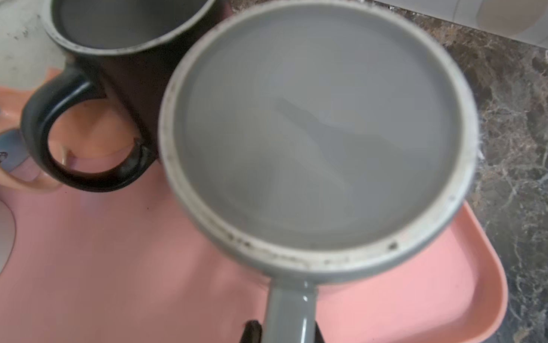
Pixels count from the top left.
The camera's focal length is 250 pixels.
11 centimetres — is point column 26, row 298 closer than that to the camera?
No
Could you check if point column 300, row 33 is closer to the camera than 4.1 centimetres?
No
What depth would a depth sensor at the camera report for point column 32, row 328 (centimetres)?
14.6 centimetres
